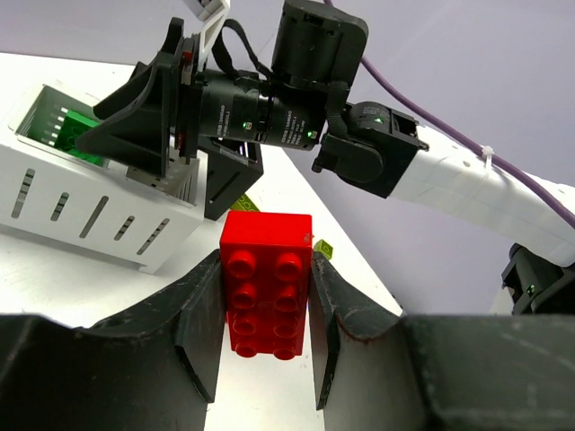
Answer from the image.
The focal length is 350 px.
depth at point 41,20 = 18.7 inches
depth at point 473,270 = 29.3 inches
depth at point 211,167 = 18.5 inches
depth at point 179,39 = 11.7 inches
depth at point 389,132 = 11.4 inches
